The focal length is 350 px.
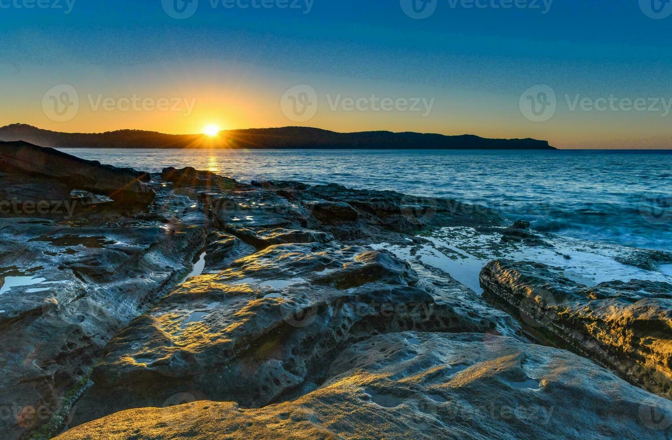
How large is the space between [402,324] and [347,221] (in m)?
5.99

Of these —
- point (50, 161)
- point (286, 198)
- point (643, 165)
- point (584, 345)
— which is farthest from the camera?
point (643, 165)

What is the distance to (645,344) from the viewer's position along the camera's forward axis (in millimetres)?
3809

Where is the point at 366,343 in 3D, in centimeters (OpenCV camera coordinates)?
(32, 129, 369)

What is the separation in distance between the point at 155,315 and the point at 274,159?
2845 inches

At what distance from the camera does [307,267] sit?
501 centimetres

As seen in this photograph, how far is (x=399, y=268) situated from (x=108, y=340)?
144 inches

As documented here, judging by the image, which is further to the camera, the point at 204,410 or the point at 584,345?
the point at 584,345

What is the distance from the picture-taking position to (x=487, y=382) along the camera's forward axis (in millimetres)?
2621

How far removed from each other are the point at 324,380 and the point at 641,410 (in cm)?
239

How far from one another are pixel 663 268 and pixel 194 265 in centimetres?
951

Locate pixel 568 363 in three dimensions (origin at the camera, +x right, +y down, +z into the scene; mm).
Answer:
(2006, 1233, 3039)

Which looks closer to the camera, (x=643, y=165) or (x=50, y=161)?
(x=50, y=161)

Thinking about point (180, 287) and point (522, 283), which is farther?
point (522, 283)

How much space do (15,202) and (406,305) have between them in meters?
9.81

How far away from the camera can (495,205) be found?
16422 mm

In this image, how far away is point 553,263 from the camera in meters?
7.64

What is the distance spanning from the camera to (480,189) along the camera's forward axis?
74.1 ft

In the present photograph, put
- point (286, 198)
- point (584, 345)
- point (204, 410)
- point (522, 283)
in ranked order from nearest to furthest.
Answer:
point (204, 410), point (584, 345), point (522, 283), point (286, 198)

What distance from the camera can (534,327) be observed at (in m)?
4.94

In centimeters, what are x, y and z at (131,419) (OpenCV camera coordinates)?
(-124, 121, 214)

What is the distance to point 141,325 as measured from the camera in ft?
11.6

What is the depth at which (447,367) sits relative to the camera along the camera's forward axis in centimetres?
292
